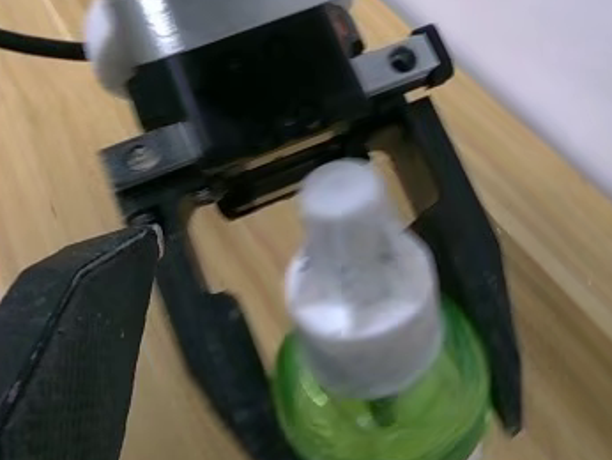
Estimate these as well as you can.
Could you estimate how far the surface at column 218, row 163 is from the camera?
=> 0.141 meters.
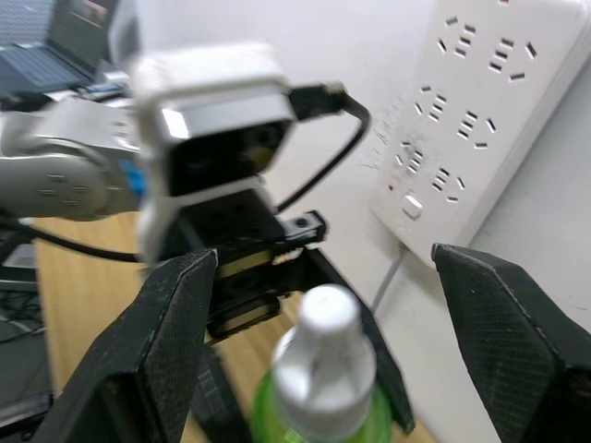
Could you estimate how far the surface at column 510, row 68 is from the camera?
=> 0.194 meters.
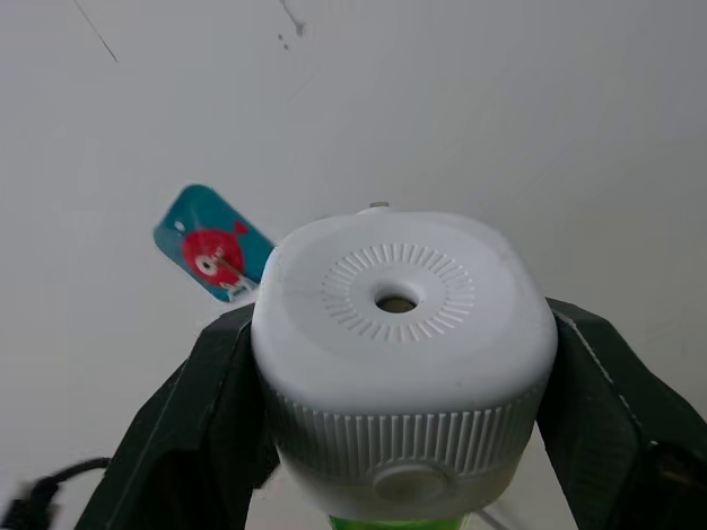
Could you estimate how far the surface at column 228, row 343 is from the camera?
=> 0.075 meters.
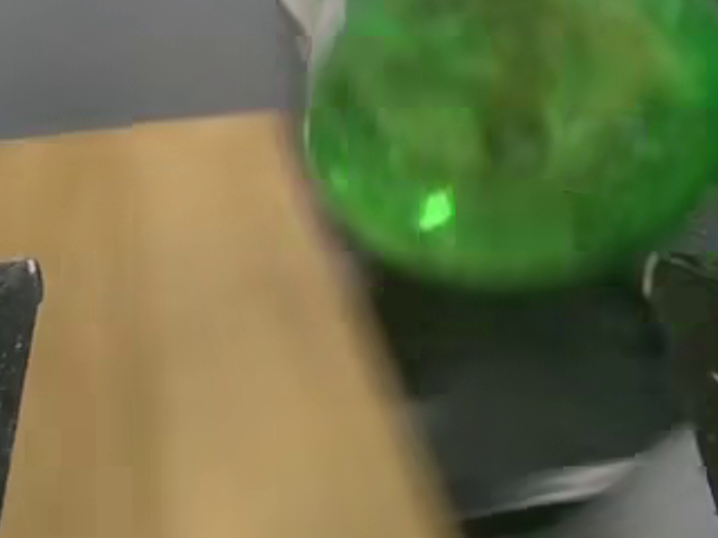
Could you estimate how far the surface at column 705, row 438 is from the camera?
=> 0.095 meters.
